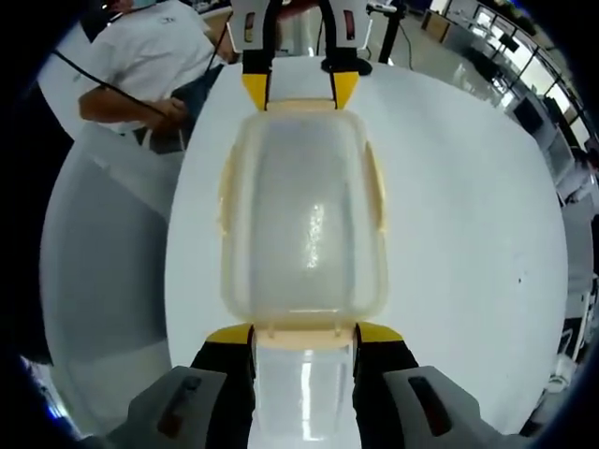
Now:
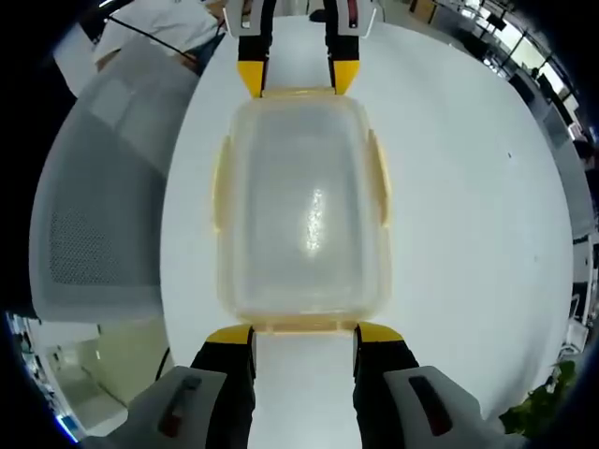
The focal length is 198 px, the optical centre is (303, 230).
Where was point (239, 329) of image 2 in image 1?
on the gripper
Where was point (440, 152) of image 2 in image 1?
[440, 327]
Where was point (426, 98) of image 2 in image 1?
[452, 242]
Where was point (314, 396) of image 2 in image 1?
out of view
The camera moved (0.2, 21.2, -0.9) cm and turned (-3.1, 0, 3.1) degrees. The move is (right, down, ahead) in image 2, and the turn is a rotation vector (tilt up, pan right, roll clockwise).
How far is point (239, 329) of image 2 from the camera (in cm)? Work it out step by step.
In image 1: it moves with the camera, so can't triangulate
Estimated depth ~ 9.0 cm
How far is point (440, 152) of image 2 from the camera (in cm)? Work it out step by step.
In image 1: (440, 327)
Lens distortion: too large to triangulate
Estimated depth ~ 20.5 cm
